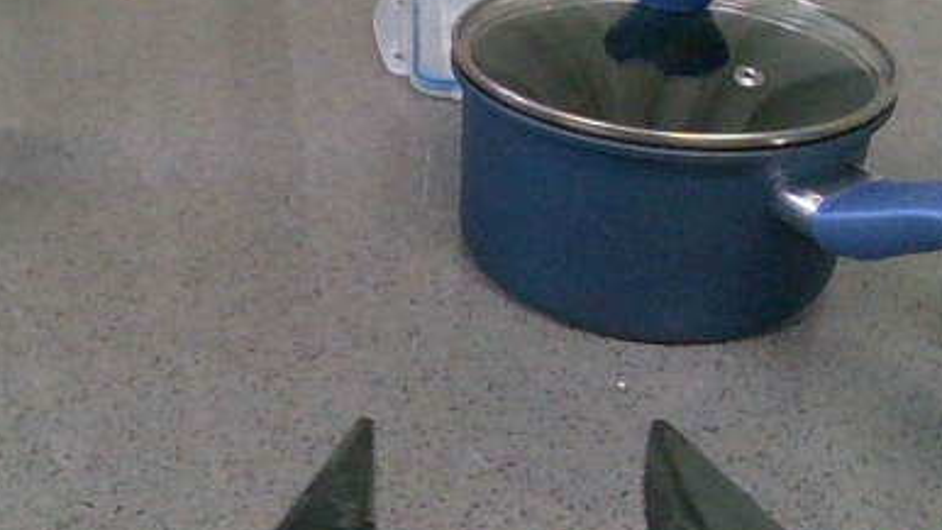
Which way, and how far, should the hand shift sideways to be centered on the pot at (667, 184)? Report lengths in centimeters. right by 7.6 cm
Report the depth value at the pot. Report lengths in centimeters. 32.1 cm
